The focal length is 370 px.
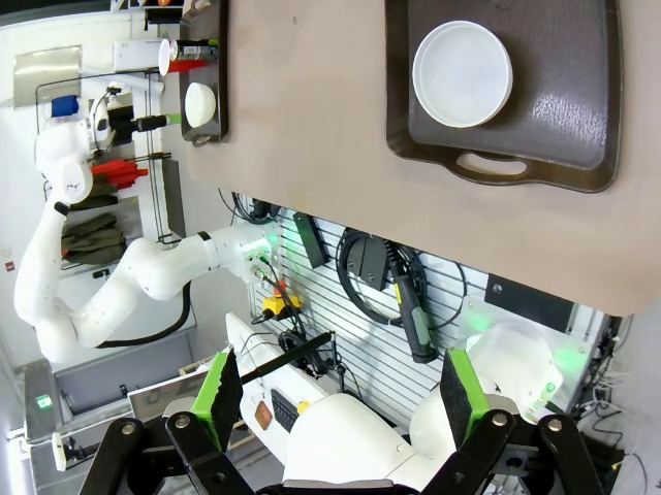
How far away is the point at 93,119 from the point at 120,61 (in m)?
3.710

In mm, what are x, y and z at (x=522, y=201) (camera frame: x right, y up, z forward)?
(210, 60, 373)

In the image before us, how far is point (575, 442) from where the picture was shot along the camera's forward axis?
0.076 meters

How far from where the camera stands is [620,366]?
0.995 metres

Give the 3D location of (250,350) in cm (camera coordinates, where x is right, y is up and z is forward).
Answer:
(-27.6, -32.1, 123.2)

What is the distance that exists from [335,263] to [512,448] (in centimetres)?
80.8

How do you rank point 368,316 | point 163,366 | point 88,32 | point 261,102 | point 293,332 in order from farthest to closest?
point 163,366
point 88,32
point 293,332
point 368,316
point 261,102

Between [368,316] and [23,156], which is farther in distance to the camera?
[23,156]

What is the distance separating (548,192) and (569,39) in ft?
0.543

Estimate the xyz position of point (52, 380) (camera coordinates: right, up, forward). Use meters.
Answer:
(-3.513, -1.563, 3.599)

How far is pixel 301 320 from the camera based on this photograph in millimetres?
1031

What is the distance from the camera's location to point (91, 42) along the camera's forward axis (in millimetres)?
3017

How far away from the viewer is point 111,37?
3130 millimetres

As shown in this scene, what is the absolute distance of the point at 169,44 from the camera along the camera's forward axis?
2.432 ft

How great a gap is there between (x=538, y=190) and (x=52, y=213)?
0.886 m

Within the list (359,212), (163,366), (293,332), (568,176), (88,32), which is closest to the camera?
(568,176)

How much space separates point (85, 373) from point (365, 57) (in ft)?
16.622

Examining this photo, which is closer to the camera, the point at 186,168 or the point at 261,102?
the point at 261,102

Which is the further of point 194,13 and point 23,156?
point 23,156

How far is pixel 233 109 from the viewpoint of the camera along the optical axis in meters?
0.794

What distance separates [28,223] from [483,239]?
4.636 m

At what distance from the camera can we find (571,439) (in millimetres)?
77

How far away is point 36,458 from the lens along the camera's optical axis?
2684mm
